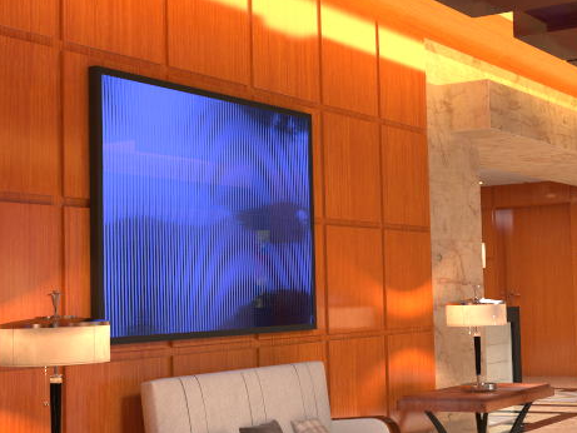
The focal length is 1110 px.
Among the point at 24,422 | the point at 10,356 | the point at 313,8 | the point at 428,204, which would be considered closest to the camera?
the point at 10,356

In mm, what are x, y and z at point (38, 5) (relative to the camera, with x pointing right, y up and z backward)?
(-1236, 1051, -5687)

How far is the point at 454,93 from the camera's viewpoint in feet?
31.2

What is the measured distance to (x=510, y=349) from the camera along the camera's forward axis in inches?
551

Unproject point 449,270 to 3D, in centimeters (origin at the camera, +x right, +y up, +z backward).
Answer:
(137, -46, -931)

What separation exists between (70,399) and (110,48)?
1865 mm

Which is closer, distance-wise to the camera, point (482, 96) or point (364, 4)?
point (364, 4)

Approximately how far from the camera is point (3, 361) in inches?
186

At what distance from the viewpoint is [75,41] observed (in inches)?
231

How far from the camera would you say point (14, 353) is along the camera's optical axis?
184 inches

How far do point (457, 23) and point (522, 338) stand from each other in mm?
8758

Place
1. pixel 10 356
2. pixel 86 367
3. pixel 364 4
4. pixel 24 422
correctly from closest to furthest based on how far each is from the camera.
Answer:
1. pixel 10 356
2. pixel 24 422
3. pixel 86 367
4. pixel 364 4

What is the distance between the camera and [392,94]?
8590 mm

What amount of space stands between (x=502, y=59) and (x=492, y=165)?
1.89 metres

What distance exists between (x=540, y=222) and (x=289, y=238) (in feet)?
35.3

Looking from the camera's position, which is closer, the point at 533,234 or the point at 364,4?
the point at 364,4

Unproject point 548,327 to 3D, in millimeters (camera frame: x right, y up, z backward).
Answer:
(4075, -1741, -17091)

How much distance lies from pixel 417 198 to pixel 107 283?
11.7 feet

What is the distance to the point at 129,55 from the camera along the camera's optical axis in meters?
6.20

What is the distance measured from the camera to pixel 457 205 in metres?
9.51

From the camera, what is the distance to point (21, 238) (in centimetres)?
551

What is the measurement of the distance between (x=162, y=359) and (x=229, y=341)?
60cm

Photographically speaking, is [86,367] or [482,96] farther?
[482,96]
